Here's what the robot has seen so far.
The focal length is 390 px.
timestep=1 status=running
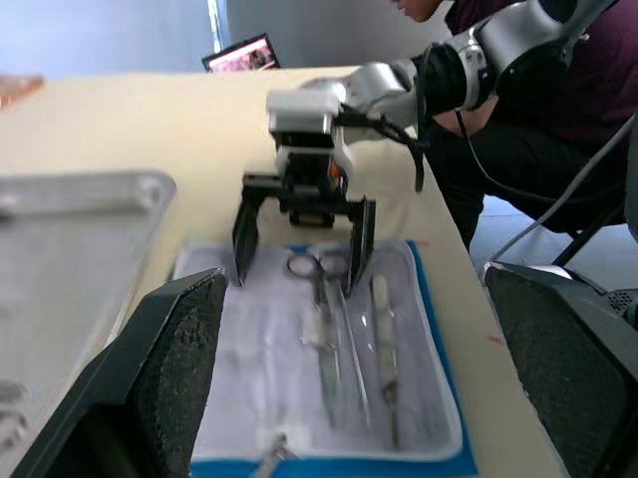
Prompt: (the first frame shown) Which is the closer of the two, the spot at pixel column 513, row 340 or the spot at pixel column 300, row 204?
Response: spot at pixel column 513, row 340

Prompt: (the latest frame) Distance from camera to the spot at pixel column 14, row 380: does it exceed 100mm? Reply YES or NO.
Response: YES

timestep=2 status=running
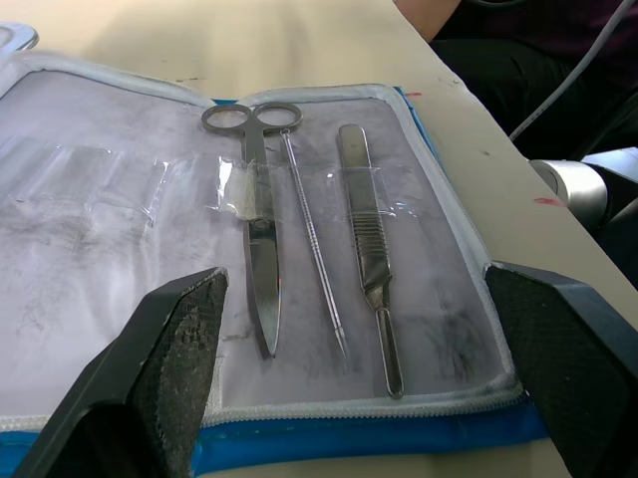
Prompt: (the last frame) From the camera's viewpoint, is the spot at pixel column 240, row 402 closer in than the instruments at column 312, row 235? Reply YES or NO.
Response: YES

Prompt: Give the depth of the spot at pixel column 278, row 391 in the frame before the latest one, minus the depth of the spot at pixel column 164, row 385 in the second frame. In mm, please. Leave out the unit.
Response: 143

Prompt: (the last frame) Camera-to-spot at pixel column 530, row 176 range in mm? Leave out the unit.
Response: 157

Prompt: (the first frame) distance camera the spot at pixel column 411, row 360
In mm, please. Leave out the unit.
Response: 217

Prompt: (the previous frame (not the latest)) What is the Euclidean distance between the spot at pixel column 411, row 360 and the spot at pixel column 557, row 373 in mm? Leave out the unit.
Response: 150

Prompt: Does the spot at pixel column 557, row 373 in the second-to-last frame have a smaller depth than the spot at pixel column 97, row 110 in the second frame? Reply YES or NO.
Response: YES

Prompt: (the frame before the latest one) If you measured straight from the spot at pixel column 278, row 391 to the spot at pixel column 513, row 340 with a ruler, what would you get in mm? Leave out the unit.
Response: 147

